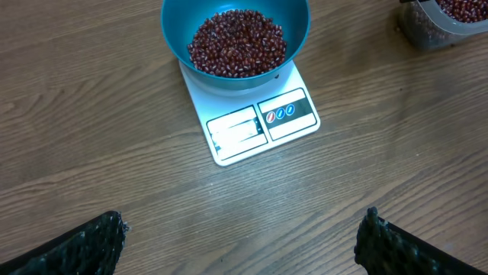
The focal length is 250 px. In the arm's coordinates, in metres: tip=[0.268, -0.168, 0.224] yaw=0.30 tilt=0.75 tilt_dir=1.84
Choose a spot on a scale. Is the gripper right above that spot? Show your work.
Scale: pixel (255, 118)
Where the gripper would land: (237, 216)
Error right in the picture ≈ 0.020 m
Error up in the picture ≈ 0.125 m
Picture right, in the arm's axes = (cos(yaw), sin(yaw)) = (cos(0.30), sin(0.30)) = (0.955, 0.296)
Picture up, in the arm's axes = (-sin(yaw), cos(yaw)) = (-0.296, 0.955)
Move = error right * picture right + error up * picture up = 0.020 * (0.955, 0.296) + 0.125 * (-0.296, 0.955) = (-0.018, 0.125) m
New position = tip + move = (0.268, -0.168) + (-0.018, 0.125) = (0.250, -0.043) m
Length of the move = sqrt((-0.018)^2 + 0.125^2) = 0.126 m
Lined up (within 0.02 m)? 0.126 >= 0.02, so no
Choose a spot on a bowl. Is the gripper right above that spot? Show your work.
Bowl: pixel (185, 14)
Where the gripper would land: (237, 216)
Error right in the picture ≈ -0.071 m
Error up in the picture ≈ 0.244 m
Picture right, in the arm's axes = (cos(yaw), sin(yaw)) = (cos(0.30), sin(0.30)) = (0.955, 0.296)
Picture up, in the arm's axes = (-sin(yaw), cos(yaw)) = (-0.296, 0.955)
Move = error right * picture right + error up * picture up = -0.071 * (0.955, 0.296) + 0.244 * (-0.296, 0.955) = (-0.140, 0.212) m
New position = tip + move = (0.268, -0.168) + (-0.140, 0.212) = (0.128, 0.044) m
Length of the move = sqrt((-0.140)^2 + 0.212^2) = 0.254 m
Lined up (within 0.02 m)? 0.254 >= 0.02, so no
